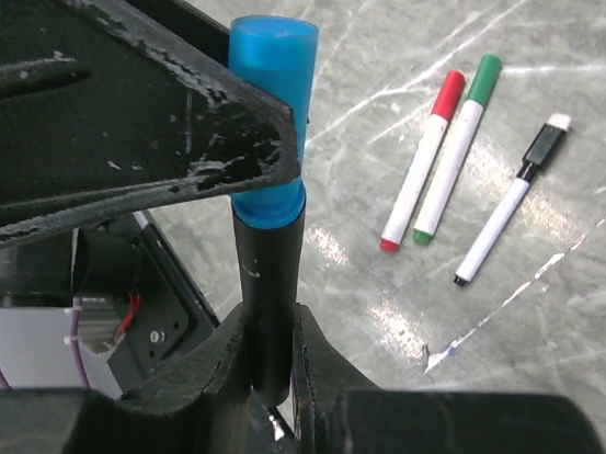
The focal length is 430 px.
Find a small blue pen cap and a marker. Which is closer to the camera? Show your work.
Small blue pen cap: pixel (273, 48), depth ≈ 6.8 cm
Marker: pixel (550, 136), depth ≈ 24.1 cm
Compare the depths: 6.8 < 24.1
Answer: small blue pen cap
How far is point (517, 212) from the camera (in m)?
0.26
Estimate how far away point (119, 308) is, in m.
0.42
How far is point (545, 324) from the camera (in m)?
0.24
